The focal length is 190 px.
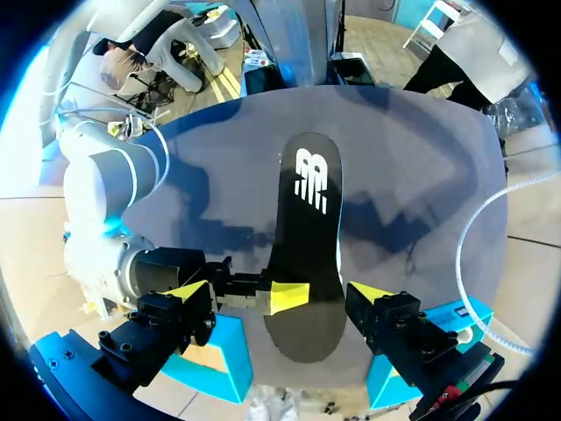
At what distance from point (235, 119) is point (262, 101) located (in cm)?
9.2

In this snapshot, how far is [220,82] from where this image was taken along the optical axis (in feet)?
4.312

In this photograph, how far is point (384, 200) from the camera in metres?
0.391

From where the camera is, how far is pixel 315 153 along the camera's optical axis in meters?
0.162

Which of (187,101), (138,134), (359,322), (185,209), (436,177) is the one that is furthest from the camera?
(187,101)

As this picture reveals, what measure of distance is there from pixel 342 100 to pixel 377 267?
43.5 centimetres

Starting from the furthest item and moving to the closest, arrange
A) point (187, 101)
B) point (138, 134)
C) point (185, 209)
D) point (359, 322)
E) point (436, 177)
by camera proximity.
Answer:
point (187, 101), point (138, 134), point (185, 209), point (436, 177), point (359, 322)

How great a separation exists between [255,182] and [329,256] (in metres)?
0.334

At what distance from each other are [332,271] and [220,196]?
39.0 centimetres

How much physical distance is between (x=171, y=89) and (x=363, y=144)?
2111 millimetres

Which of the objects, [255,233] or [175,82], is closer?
[255,233]

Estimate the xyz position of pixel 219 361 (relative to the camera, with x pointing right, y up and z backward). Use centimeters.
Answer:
(-21.9, -54.2, -49.8)

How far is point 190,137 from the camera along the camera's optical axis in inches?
19.49

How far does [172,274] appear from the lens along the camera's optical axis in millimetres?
143

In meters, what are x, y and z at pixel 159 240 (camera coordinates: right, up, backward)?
(-0.404, -0.088, -0.532)

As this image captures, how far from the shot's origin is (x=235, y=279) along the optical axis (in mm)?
180

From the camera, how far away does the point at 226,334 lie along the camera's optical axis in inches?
15.50

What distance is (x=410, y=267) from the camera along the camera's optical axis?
37.7 centimetres

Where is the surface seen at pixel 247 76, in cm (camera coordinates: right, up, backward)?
(-19.3, 84.6, -89.8)

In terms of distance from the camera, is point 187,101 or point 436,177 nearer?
point 436,177

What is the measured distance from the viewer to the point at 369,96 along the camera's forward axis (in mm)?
383

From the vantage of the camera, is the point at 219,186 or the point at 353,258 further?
the point at 219,186

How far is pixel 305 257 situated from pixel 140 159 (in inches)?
11.33
